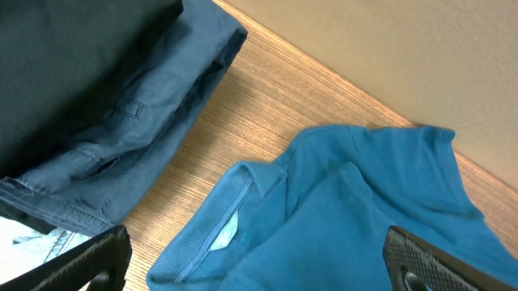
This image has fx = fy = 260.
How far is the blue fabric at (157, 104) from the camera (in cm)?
21.5
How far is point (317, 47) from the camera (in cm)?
38.1
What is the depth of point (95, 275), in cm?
7.6
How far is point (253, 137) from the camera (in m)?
0.338
